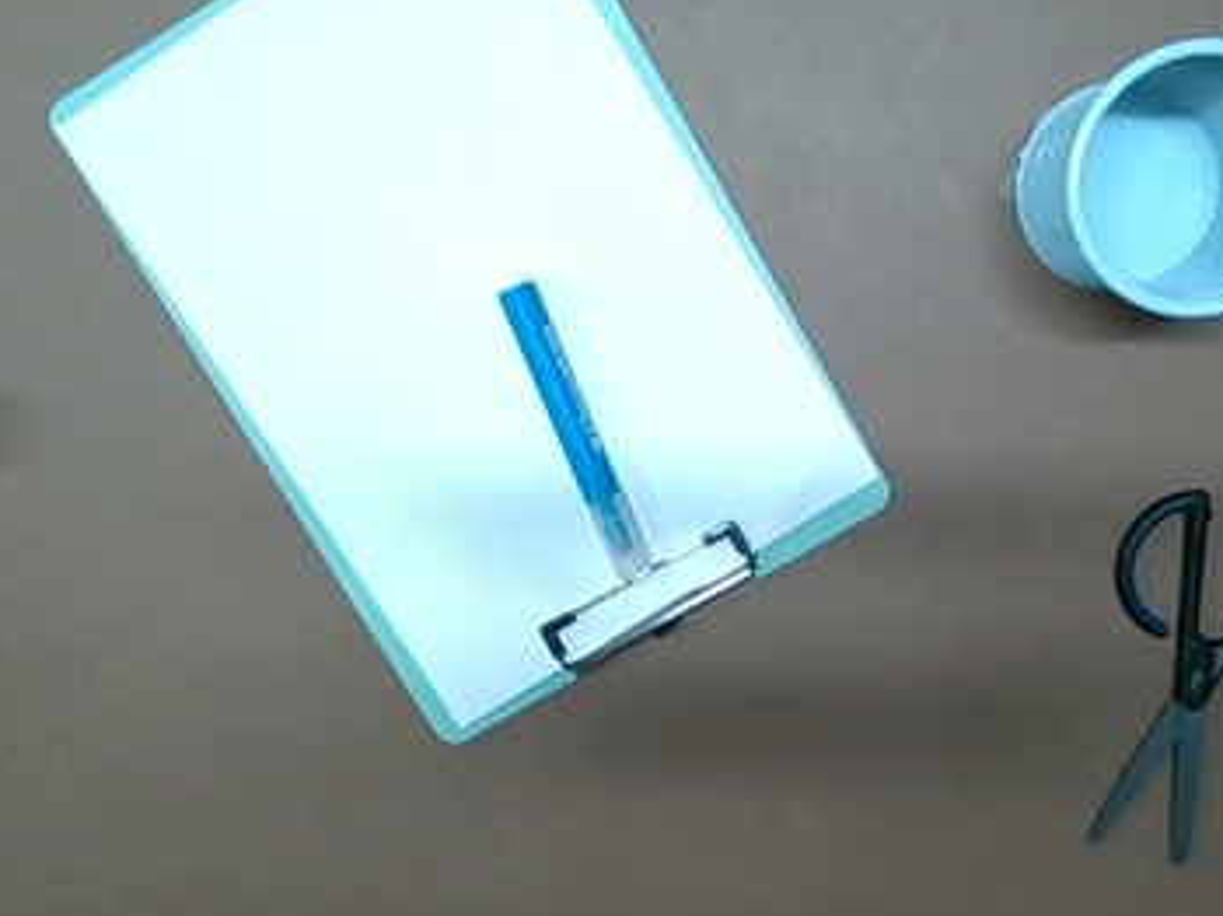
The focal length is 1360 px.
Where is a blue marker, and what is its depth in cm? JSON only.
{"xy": [525, 309], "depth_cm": 53.6}
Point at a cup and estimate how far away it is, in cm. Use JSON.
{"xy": [1172, 187], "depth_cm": 53.4}
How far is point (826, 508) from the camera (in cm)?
56.3
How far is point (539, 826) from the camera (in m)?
0.594
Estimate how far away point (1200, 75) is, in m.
0.476
